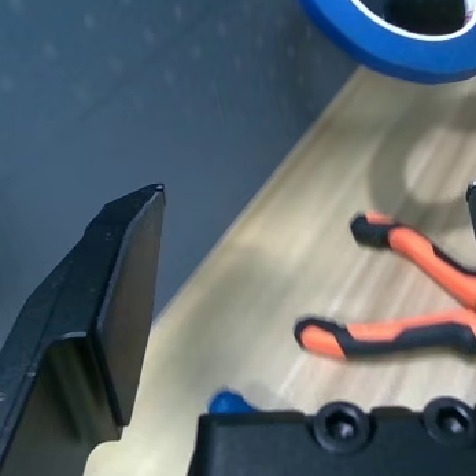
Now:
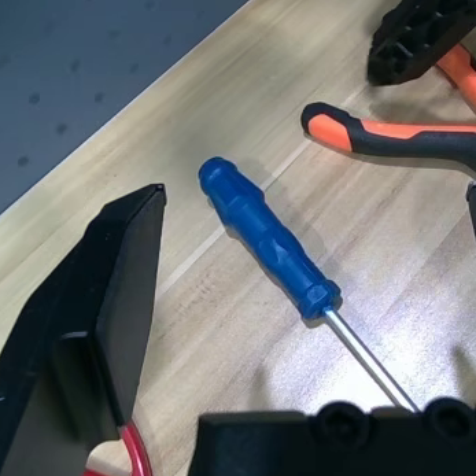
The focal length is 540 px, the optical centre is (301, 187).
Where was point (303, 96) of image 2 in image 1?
[293, 309]
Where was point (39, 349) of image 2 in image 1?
on the gripper
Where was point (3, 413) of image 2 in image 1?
on the gripper
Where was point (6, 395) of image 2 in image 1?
on the gripper
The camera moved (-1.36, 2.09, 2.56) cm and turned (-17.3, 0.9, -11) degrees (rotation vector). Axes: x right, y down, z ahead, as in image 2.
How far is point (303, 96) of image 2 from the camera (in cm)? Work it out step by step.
Match in image 1: (293, 309)
Lens distortion: small
With the camera's turn undone = (293, 309) rotated by (17.3, -0.9, 11) degrees = (278, 140)
Disparity in y = 140 - 96 = 44 px
Pixels from centre = 140 - 187 = -47 px
Depth = (focal length * move down - pixels from centre * move ahead) / disparity = (540 * 2.09 - (-47) * 2.56) / 44 = (1128.6 - (-120.32)) / 44 = 1248.92 / 44 = 28.4 cm
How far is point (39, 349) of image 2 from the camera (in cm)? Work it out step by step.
Match in image 1: it moves with the camera, so can't triangulate
Depth: about 7.7 cm
